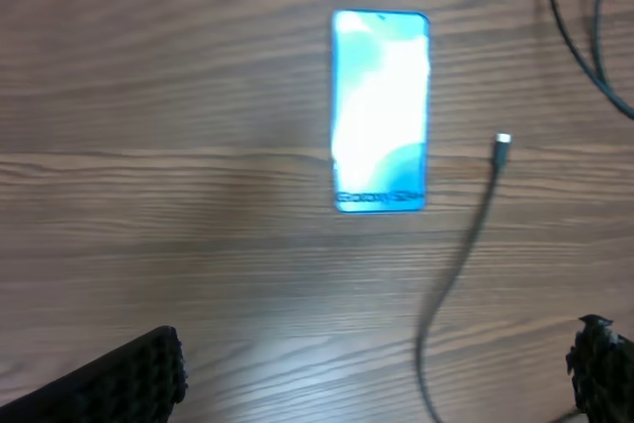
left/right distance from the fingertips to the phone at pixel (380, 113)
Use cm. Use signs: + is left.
-1.2

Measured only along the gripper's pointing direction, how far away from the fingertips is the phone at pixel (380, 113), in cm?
23.7

